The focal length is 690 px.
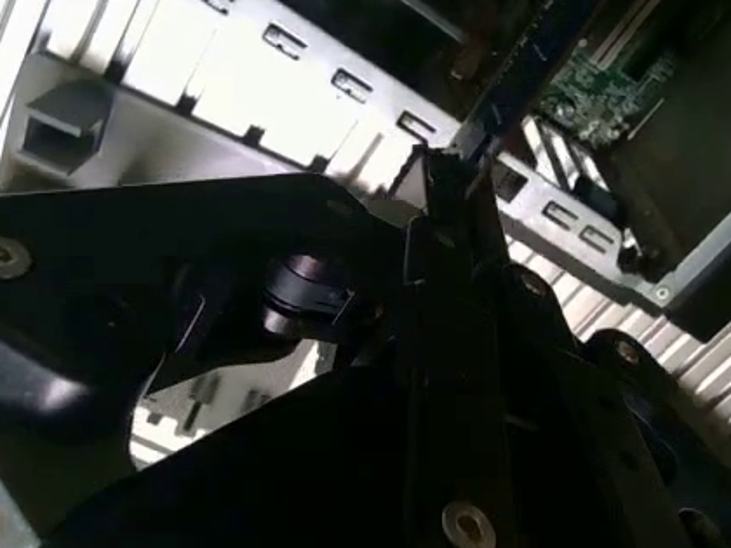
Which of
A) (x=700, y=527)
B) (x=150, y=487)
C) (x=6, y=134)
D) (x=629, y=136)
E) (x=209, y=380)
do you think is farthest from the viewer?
(x=209, y=380)

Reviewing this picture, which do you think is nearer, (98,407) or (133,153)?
(98,407)

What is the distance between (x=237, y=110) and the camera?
0.379 metres

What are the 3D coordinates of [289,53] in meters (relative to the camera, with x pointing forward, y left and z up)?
(0.192, 0.021, 0.062)

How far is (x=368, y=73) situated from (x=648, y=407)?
126mm

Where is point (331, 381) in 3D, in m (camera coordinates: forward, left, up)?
(0.084, 0.004, -0.013)

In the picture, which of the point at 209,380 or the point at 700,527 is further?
the point at 209,380

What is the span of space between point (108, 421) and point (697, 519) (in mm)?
76

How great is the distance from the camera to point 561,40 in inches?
5.41

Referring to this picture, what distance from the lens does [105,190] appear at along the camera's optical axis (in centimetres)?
8.8

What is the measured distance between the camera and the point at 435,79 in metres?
0.224

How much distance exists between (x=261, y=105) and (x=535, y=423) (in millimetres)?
316

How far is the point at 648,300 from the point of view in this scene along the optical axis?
0.243 m

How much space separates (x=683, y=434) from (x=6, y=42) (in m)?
0.388

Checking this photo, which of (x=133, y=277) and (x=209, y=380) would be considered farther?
(x=209, y=380)

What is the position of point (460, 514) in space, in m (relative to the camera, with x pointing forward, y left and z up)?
(0.066, -0.009, -0.022)

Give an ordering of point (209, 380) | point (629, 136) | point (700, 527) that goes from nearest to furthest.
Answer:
point (700, 527)
point (629, 136)
point (209, 380)

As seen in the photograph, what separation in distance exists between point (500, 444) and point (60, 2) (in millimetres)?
365

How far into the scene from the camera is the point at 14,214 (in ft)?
0.258

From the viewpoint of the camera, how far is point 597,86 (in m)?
0.343

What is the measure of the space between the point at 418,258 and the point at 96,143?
1.066ft

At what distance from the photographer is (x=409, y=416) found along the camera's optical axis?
7.6 cm

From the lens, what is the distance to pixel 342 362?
0.110 metres
